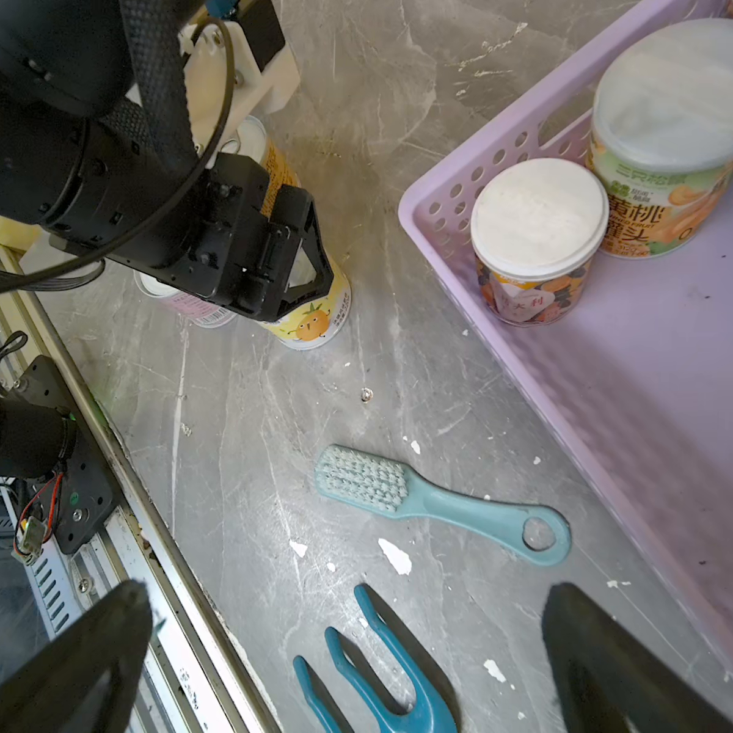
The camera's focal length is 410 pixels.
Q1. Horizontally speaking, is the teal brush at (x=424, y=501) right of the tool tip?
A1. yes

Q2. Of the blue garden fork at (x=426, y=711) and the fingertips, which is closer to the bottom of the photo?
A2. the blue garden fork at (x=426, y=711)

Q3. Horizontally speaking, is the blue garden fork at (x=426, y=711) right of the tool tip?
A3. yes

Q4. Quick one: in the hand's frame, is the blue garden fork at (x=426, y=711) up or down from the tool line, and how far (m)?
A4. 0.175 m down

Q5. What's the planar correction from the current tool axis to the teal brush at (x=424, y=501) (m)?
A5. 0.056 m right, then 0.104 m down

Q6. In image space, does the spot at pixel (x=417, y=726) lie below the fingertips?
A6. yes

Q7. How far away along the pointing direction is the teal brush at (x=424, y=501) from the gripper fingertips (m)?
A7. approximately 0.143 m

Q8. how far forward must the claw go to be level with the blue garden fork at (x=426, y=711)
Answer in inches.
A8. approximately 2.5 in

